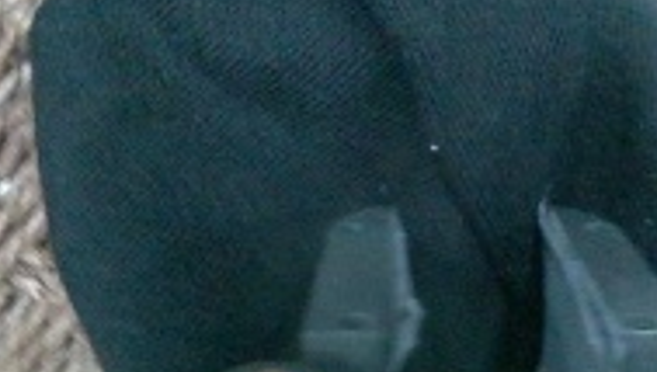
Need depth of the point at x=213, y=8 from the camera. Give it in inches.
Its depth is about 3.7in.
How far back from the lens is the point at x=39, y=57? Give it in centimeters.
The camera is 10.1cm from the point at x=39, y=57.
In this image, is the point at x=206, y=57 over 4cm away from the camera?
yes
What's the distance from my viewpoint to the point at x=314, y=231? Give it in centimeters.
I'd estimate 9.2cm.
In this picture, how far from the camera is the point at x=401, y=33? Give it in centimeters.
Roughly 9.1cm from the viewpoint.
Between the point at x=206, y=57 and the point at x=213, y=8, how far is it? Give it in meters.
About 0.006m apart.
